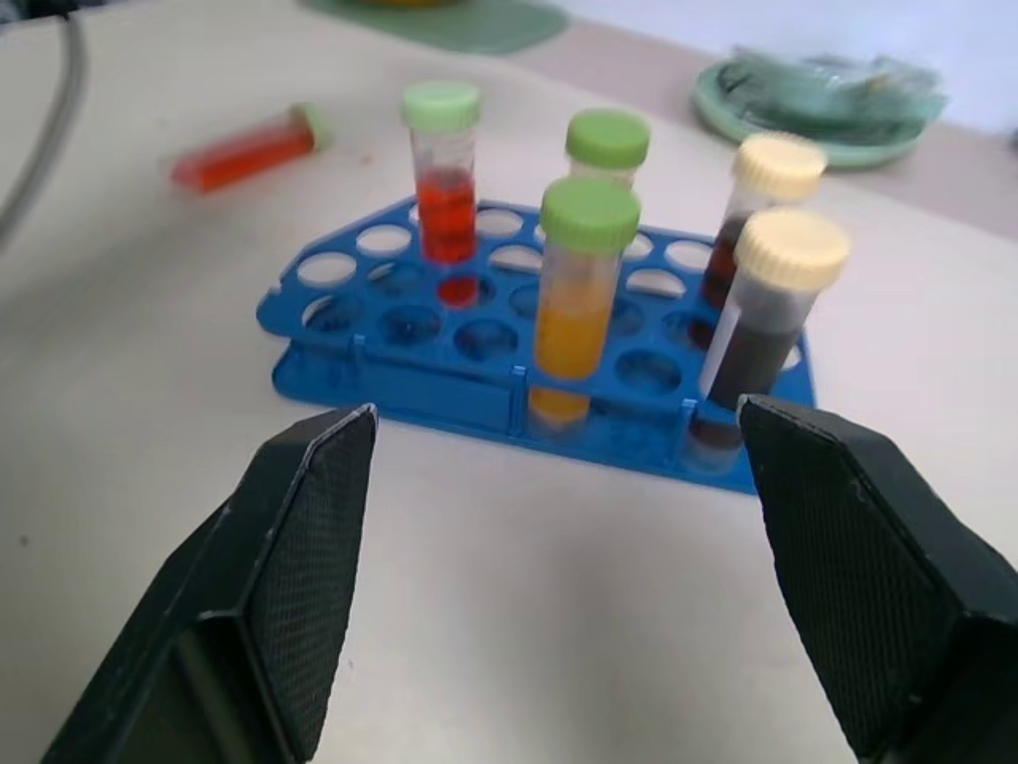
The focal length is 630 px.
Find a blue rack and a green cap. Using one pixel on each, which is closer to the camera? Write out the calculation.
Blue rack: at (373, 333), depth ≈ 26.7 cm
Green cap: at (589, 214), depth ≈ 20.8 cm
Depths: 20.8 < 26.7
Closer: green cap
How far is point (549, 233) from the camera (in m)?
0.22
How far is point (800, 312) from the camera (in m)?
0.21
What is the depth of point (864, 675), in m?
0.07
